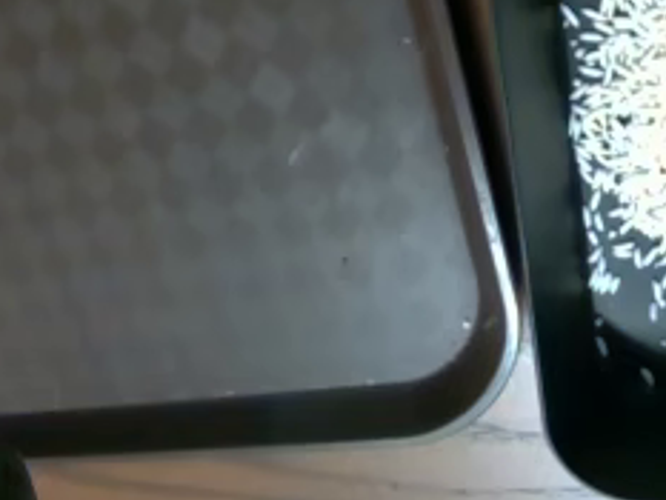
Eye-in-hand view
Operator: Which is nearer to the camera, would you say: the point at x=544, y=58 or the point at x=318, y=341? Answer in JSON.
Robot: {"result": "point at x=544, y=58"}
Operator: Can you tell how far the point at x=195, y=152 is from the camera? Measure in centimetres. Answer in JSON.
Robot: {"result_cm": 29.5}
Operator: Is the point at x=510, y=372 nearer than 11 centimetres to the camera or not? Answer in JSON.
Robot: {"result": false}
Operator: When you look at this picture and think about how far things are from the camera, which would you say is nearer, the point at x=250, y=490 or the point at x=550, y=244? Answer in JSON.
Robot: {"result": "point at x=550, y=244"}
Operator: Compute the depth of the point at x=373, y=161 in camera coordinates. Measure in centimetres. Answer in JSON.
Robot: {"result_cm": 27.4}
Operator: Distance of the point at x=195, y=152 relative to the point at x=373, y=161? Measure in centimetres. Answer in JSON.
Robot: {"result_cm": 5.8}
